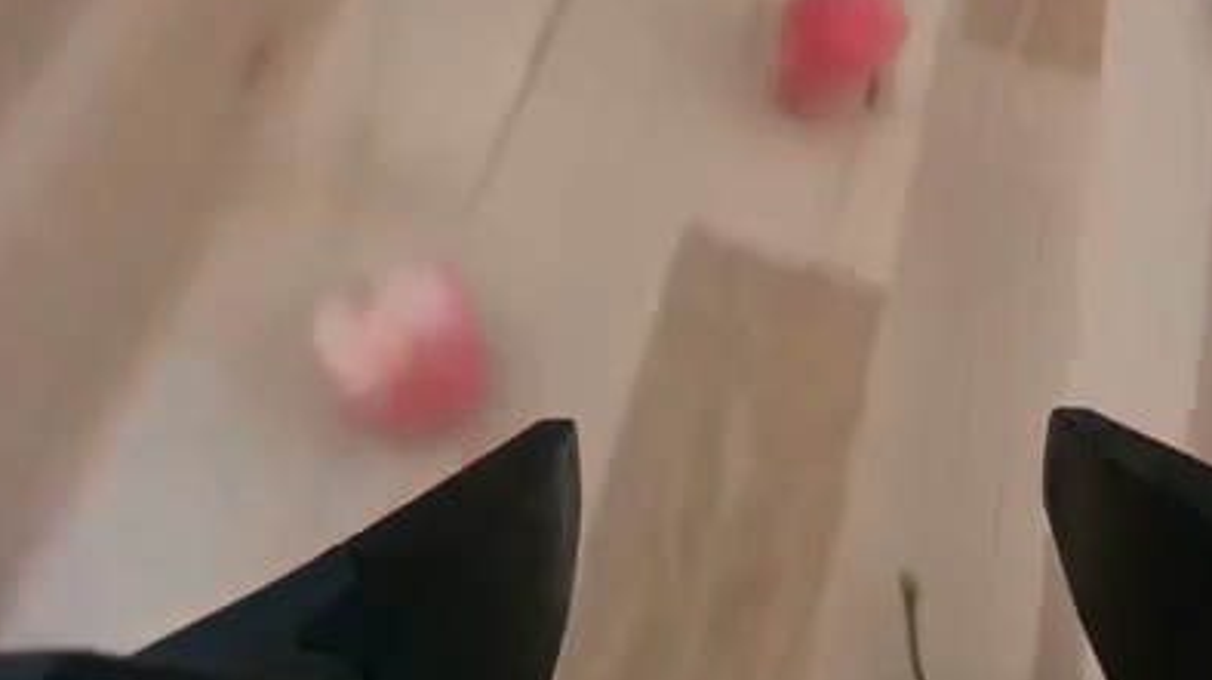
Question: Quick check: width of the pink ball at x=395, y=333 in inches?
Answer: 1.0 in

